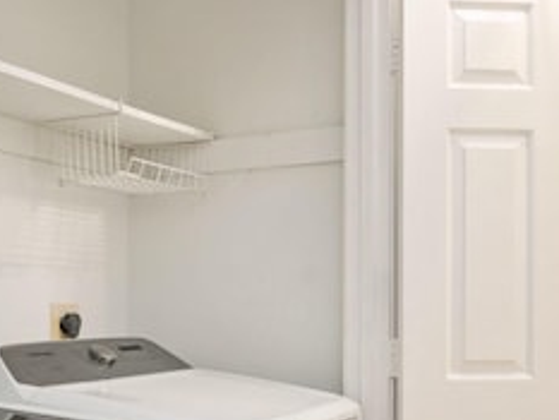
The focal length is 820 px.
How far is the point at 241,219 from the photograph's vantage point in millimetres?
2364

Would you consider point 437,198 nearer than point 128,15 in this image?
Yes

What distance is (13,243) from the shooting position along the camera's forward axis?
80.4 inches

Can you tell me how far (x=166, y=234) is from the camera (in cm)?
245

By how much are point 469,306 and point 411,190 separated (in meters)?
0.31

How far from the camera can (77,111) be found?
1986mm

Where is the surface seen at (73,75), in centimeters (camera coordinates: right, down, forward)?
(-59, -37, 235)

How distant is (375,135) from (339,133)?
0.17m

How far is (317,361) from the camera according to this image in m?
2.21

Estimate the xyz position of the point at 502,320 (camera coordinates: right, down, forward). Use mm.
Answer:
(535, 273, 2011)

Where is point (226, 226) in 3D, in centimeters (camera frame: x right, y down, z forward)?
(-16, 5, 238)

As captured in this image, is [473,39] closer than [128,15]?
Yes

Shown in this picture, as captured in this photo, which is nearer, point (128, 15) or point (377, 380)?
point (377, 380)

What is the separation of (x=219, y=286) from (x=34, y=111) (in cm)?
73

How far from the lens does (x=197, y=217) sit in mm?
2415

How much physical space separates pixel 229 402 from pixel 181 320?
28.9 inches

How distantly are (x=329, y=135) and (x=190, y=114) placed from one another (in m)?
0.45

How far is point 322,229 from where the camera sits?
7.41 feet

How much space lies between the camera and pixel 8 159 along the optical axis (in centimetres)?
204

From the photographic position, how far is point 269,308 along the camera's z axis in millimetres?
2303

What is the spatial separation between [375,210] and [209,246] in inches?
21.3
